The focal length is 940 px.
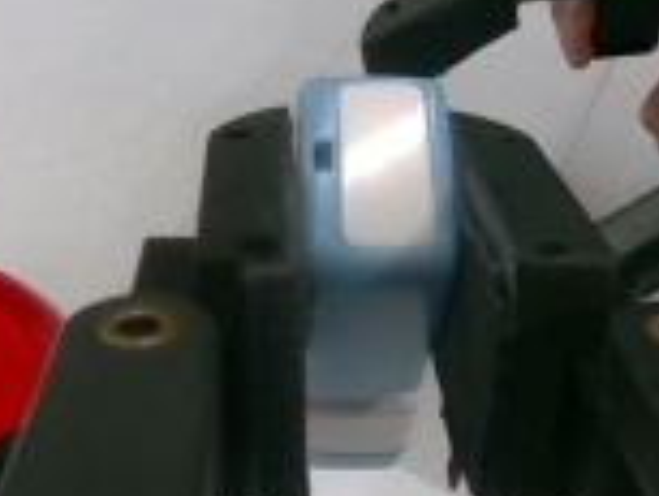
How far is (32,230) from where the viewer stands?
0.844ft

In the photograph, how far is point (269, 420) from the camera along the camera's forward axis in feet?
0.293

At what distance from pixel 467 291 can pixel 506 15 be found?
0.142 metres

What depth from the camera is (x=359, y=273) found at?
101 mm

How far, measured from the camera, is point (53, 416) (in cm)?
6.8

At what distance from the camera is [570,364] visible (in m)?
0.088

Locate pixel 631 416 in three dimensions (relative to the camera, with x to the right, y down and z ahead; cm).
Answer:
(2.4, 1.4, 7.5)

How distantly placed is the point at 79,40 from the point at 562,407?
0.874 ft

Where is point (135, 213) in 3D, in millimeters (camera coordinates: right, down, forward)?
(-57, -10, 271)

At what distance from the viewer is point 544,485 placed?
0.092m

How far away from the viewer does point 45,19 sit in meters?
0.320

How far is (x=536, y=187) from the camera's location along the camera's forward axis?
10.0 cm

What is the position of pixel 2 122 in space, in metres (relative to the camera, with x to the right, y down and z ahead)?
(-0.100, -0.038, 0.282)

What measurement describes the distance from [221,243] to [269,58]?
25.7cm

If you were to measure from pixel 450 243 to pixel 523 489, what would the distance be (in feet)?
0.087

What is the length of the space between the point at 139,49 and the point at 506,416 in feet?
0.854

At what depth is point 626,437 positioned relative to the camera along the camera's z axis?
0.076 m

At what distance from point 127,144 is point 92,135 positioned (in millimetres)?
11
